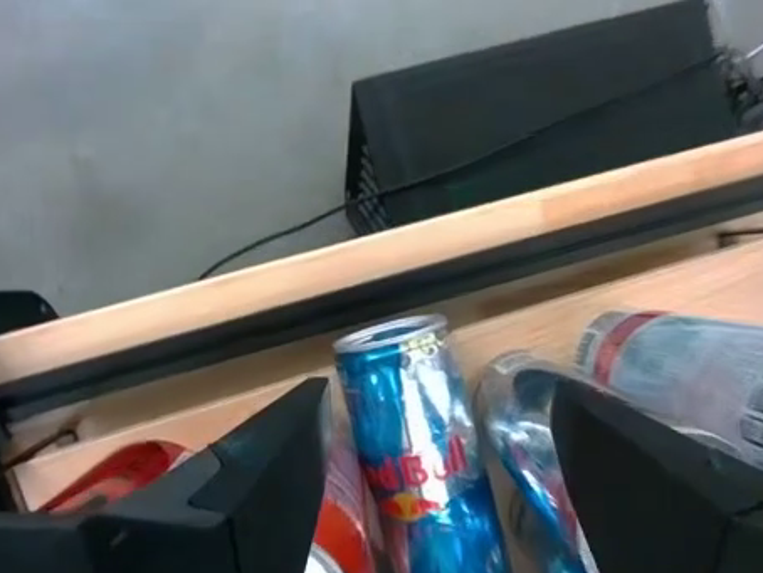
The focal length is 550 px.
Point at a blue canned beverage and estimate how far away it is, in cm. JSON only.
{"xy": [400, 378], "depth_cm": 21.8}
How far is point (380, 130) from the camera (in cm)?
63.6
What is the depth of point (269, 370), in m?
0.300
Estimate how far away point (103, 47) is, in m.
1.053
